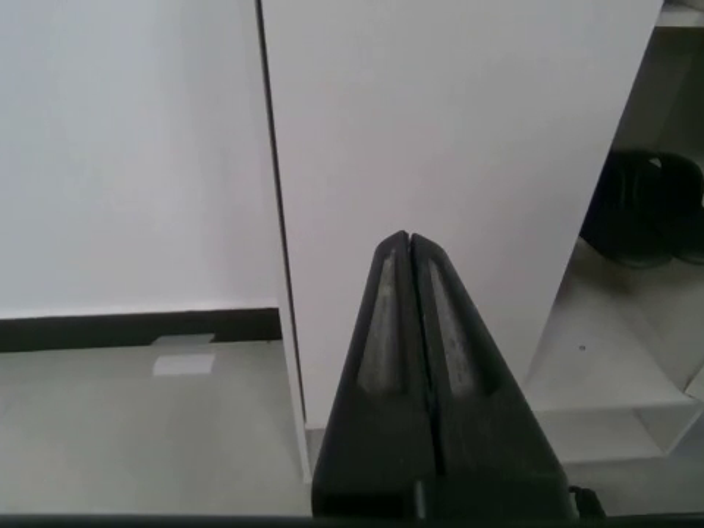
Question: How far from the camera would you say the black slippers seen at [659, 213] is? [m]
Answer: 0.542 meters

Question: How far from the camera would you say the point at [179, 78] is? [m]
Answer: 0.625 meters

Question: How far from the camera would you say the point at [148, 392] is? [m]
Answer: 0.854 meters

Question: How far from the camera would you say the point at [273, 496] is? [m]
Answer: 0.711 meters

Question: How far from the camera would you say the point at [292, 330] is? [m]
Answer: 0.447 meters

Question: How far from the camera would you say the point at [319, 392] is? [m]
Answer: 0.521 meters

